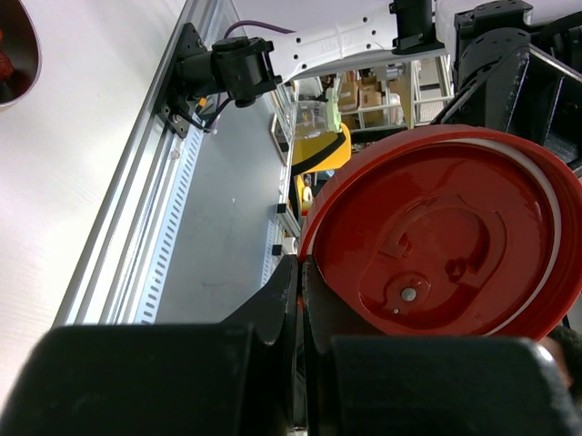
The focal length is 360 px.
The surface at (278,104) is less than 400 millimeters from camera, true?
No
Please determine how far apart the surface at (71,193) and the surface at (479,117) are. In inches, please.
14.3
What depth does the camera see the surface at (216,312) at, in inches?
24.4
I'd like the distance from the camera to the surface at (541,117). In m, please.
0.172
